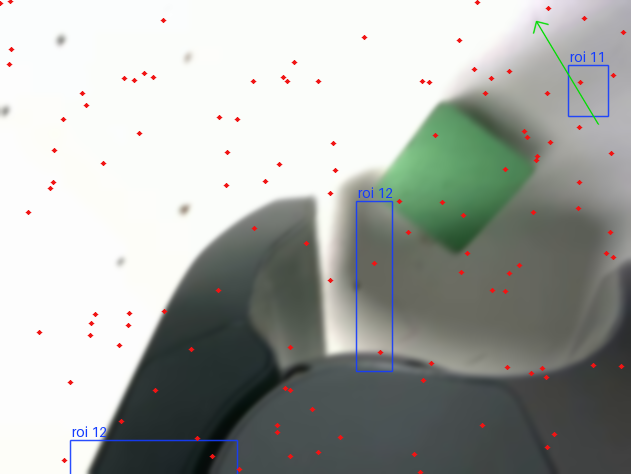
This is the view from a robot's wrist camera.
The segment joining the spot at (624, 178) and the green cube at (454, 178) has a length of 7.8 centimetres.
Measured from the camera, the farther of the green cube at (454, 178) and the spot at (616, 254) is the spot at (616, 254).
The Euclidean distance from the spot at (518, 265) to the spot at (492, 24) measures 10.3 centimetres.
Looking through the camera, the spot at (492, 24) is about 15.3 centimetres away.
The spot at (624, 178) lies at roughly 15.6 centimetres from the camera.
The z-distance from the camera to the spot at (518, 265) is 17.5 centimetres.
